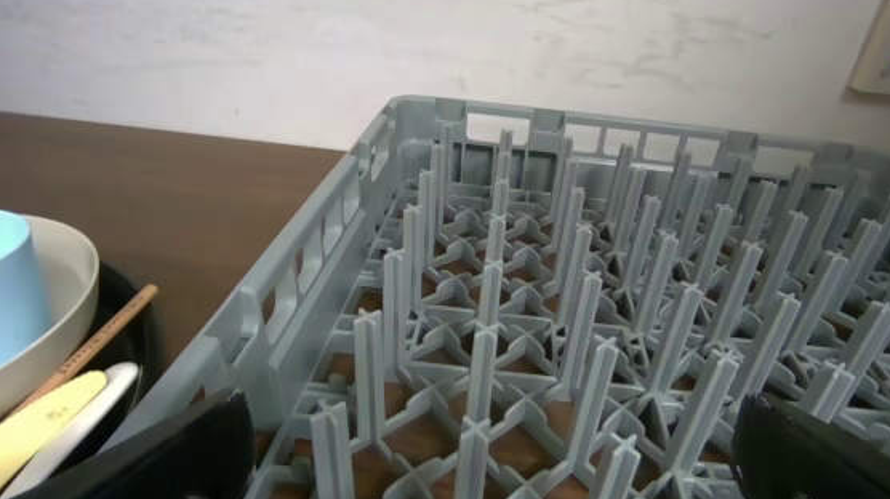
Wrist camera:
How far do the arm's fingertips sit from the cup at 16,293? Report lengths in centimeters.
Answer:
29.7 cm.
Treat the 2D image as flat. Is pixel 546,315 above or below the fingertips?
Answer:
Above.
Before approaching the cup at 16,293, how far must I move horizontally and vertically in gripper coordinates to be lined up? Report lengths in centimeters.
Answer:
24.5 cm left; 6.9 cm down.
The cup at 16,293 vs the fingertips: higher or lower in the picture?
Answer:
Higher.
